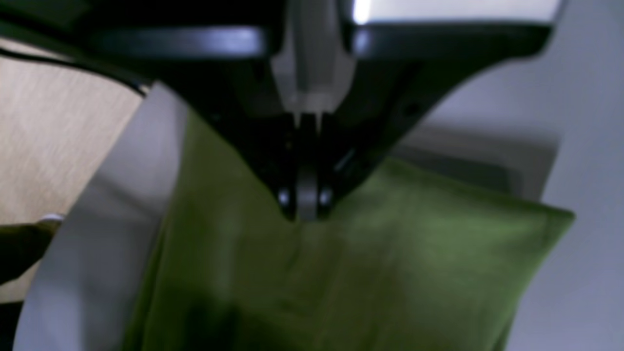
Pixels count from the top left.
* **depth of the surface at 542,82:** 117 millimeters
* **estimated depth of the surface at 536,289:** 118 millimeters
* **the surface at 541,165 z-depth:** 118 millimeters
* **depth reading for the surface at 588,40:** 114 millimeters
* **the surface at 514,77 or the surface at 61,81 farther away:** The surface at 61,81
* **the surface at 536,289 to the surface at 588,40 dist:** 118 millimeters
* **depth to the surface at 570,175:** 116 millimeters
